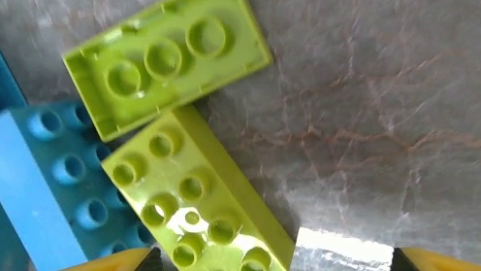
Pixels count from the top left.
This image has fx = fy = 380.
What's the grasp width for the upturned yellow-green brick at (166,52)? 1.3 in
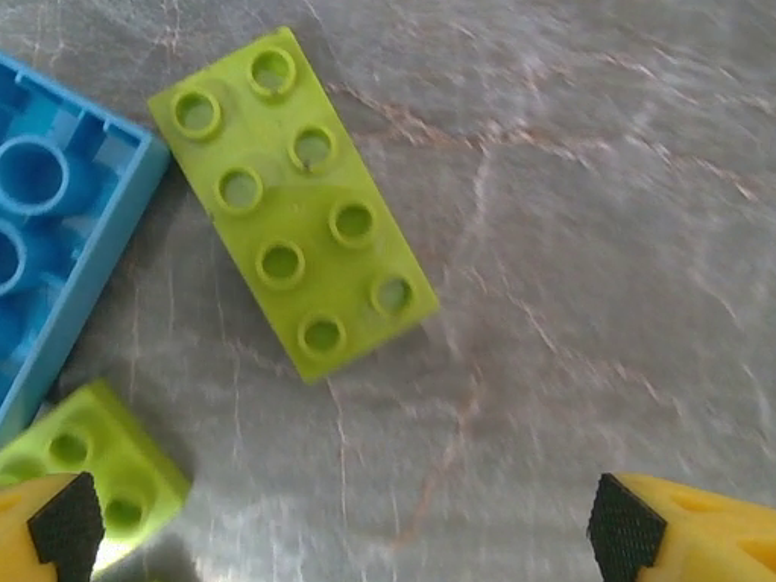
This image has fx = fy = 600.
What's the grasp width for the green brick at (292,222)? 1.2 in
